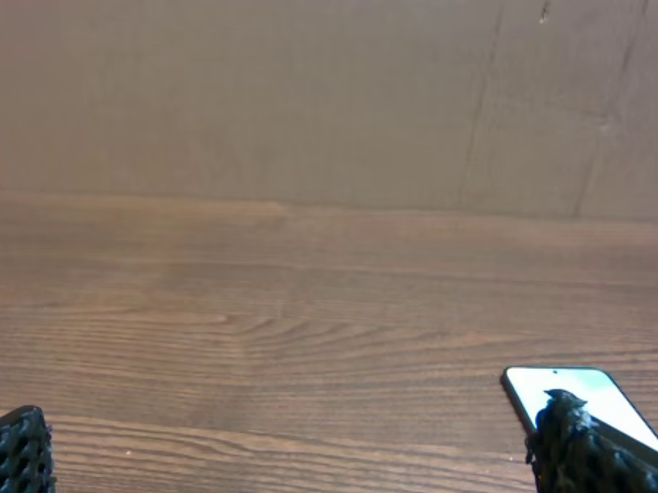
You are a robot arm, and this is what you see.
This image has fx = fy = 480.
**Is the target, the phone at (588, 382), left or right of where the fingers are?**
right

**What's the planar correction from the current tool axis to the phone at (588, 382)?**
Go 0.217 meters right and 0.147 meters down.

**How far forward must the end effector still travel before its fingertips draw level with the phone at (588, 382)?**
Around 0.189 meters to go.

